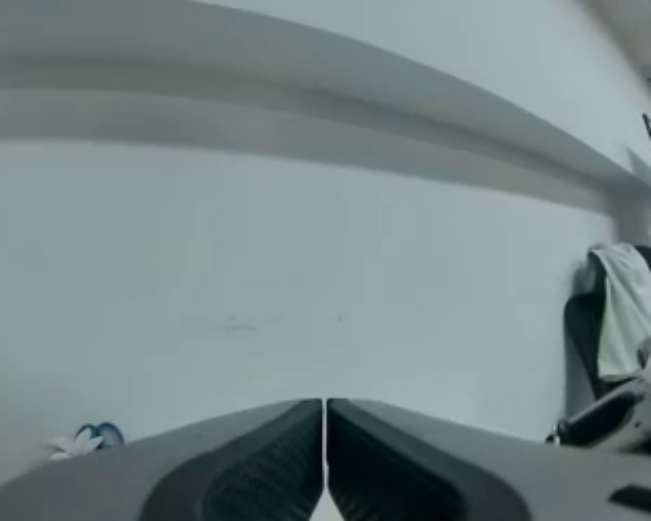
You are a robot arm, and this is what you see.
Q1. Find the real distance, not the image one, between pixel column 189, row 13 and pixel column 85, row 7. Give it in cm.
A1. 14.8

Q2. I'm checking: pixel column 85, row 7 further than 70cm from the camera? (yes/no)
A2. no

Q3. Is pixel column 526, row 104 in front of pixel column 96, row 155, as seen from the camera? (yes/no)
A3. no

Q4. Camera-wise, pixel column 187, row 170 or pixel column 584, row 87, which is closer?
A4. pixel column 187, row 170

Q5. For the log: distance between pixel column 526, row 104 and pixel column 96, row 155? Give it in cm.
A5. 88.1

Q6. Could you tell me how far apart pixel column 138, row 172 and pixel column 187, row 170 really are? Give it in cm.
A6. 7.5

